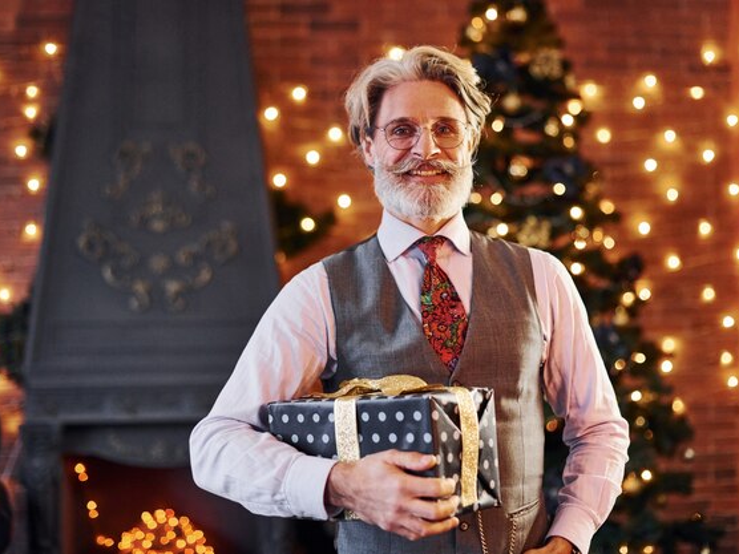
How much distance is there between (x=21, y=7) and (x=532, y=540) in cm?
361

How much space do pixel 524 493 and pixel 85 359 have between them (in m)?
2.64

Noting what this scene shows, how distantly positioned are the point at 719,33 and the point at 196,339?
267 cm

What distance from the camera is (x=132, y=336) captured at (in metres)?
3.89

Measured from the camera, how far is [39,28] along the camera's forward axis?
4.34 meters

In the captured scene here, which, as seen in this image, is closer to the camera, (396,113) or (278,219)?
(396,113)

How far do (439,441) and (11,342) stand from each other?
318 centimetres

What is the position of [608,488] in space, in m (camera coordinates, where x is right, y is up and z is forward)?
(0.38, -0.34, 1.65)

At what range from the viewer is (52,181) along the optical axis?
3.91m

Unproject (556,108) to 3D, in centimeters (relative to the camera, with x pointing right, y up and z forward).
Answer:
(68, 61, 373)

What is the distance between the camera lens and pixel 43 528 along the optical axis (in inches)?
150

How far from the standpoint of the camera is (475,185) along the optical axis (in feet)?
12.1

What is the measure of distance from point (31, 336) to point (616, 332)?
85.3 inches

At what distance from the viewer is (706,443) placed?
15.0 feet

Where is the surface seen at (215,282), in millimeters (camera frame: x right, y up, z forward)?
(-585, -20, 3926)

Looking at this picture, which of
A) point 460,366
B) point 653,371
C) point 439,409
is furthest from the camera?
point 653,371

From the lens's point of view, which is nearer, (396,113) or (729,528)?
(396,113)

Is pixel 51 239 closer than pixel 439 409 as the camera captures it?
No

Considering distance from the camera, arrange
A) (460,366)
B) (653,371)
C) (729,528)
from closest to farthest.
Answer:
(460,366)
(653,371)
(729,528)

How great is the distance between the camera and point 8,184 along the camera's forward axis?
4289 mm

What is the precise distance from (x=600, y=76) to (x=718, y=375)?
142cm

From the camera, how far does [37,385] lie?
3848 mm

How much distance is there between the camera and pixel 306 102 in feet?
14.4
